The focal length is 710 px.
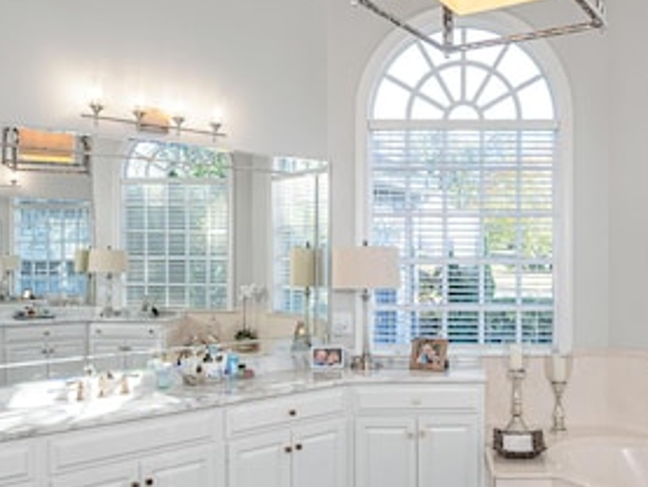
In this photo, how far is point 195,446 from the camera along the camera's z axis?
343cm

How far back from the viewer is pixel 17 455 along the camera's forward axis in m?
3.01

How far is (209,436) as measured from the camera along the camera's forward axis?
3.48 metres

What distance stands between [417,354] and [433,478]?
74 cm

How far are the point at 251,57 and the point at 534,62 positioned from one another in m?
1.72

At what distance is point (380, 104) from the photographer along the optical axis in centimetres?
455

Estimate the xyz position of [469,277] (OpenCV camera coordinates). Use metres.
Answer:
(0.93, 0.22, 4.40)

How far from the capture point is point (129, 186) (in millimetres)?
3819

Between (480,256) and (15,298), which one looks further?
(480,256)

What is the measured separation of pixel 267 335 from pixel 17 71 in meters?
1.81

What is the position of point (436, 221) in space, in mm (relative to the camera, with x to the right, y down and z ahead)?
(732, -138, 4450)

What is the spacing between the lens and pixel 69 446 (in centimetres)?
311

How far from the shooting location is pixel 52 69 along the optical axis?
3.66m

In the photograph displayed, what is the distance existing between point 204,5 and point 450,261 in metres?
2.02

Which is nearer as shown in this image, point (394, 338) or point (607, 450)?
point (607, 450)

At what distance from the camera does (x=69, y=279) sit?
361cm

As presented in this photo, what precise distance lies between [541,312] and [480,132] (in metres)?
1.20

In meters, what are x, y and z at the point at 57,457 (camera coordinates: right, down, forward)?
(-1.04, 0.87, 3.08)

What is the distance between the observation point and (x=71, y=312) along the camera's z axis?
3.61 m

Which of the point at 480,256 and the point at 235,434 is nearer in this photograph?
the point at 235,434

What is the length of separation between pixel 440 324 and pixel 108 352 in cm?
191
